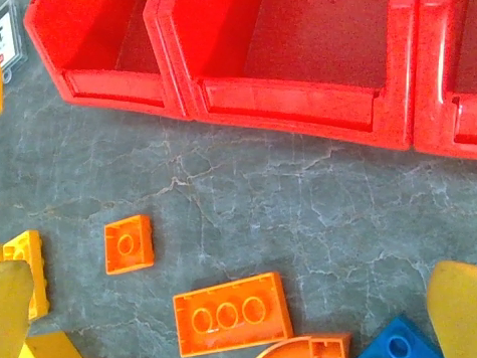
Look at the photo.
Q: If the blue lego at (401, 352) switched sides relative to the gripper, would it end up on the camera's right?
a: yes
b: no
A: b: no
Q: On a centred gripper, which side is a bumper pad against the blue lego at (401, 352) least needed, right or left?
a: left
b: right
A: a: left
